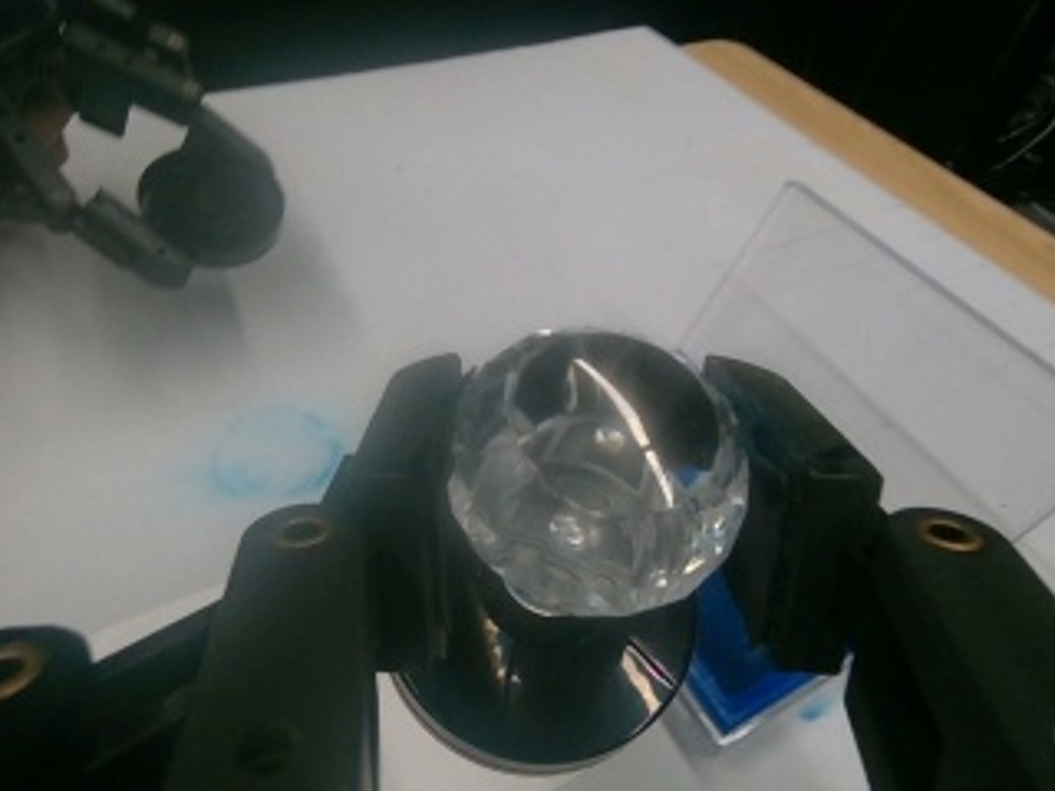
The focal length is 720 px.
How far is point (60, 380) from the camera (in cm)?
29.3
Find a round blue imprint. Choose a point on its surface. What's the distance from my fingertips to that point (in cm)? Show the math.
Where the fingertips would meet: at (579, 437), depth ≈ 11.2 cm
Round blue imprint: at (278, 449), depth ≈ 27.8 cm
Ahead = object depth − fingertip depth = 27.8 − 11.2 = 16.6 cm
Right of the fingertips ≈ -10.4 cm
Down from the fingertips ≈ 1.5 cm
Straight-line distance = √(ahead² + right² + down²) = √(16.6² + (-10.4)² + 1.5²) = 19.6 cm
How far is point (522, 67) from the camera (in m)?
0.517
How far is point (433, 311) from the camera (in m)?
0.338
